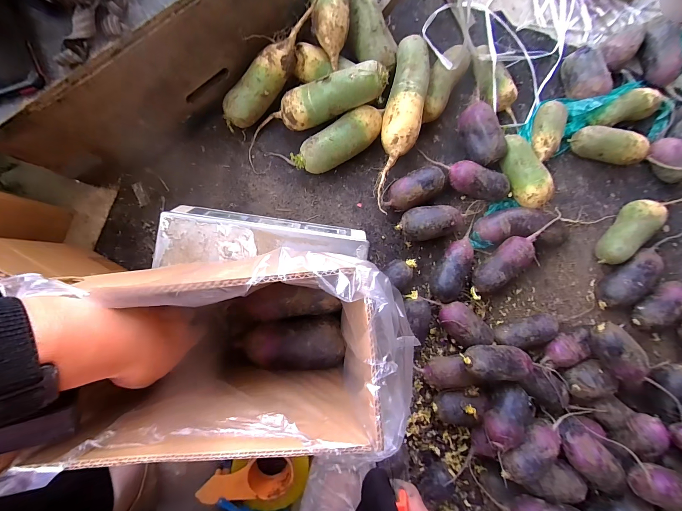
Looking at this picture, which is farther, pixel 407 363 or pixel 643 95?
pixel 643 95

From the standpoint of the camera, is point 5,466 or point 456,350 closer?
point 5,466

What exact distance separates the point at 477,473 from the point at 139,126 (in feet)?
2.83

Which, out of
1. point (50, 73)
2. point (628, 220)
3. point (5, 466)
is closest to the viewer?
point (5, 466)

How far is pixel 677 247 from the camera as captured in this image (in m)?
0.58

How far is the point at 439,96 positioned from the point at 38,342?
62.5 cm

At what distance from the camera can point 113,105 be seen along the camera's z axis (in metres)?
0.43

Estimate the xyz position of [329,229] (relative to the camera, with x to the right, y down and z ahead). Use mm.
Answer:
(-20, -46, 524)

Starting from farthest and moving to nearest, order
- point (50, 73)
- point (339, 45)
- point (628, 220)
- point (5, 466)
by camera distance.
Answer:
point (628, 220), point (339, 45), point (50, 73), point (5, 466)

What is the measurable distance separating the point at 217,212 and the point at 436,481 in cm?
61.0

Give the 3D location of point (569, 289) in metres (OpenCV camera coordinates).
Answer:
(0.460, 0.068, 0.591)

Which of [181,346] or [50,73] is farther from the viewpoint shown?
[50,73]

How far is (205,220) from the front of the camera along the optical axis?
0.47 m

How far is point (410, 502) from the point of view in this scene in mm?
417

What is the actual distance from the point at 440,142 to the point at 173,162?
0.53m

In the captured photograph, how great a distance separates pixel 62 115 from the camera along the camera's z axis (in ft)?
1.30

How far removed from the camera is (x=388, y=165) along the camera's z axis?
539mm

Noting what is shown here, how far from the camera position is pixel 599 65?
1.771 feet

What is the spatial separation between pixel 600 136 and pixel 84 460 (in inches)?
32.77

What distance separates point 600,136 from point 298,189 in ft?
1.89

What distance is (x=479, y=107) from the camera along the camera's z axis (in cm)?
54.3

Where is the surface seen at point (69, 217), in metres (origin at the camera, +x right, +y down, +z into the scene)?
(-0.503, -0.070, 0.545)

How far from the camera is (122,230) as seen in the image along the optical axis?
0.55 meters
